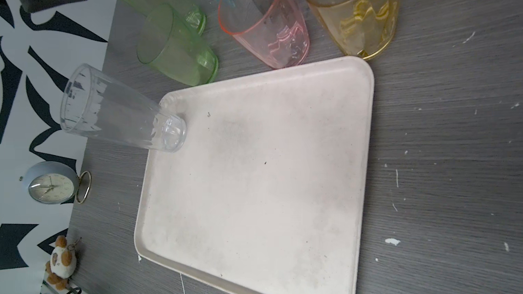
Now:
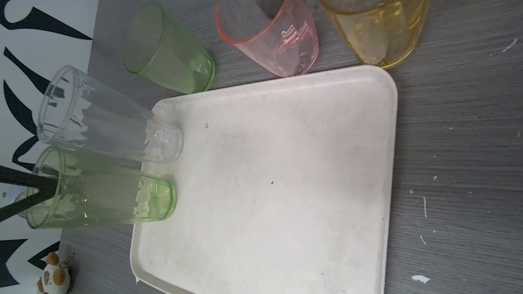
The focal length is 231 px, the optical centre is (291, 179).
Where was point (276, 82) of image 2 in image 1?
[272, 73]
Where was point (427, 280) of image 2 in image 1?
[398, 242]
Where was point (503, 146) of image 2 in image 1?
[462, 123]
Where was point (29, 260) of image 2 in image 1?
[38, 244]
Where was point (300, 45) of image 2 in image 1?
[292, 40]
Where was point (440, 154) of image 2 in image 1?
[411, 132]
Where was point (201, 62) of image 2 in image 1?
[206, 58]
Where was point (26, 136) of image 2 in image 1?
[43, 128]
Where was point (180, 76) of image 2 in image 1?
[186, 68]
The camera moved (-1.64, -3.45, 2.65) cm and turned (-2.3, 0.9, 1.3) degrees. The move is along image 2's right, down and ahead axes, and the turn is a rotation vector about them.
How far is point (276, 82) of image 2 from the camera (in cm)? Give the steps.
In image 1: (272, 73)
Lens distortion: small, but non-square pixels can throw off triangulation
Depth by eye ~ 27.1 cm
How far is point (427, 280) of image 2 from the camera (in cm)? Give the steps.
In image 1: (398, 242)
Lens distortion: small, but non-square pixels can throw off triangulation
Depth by eye ~ 19.4 cm
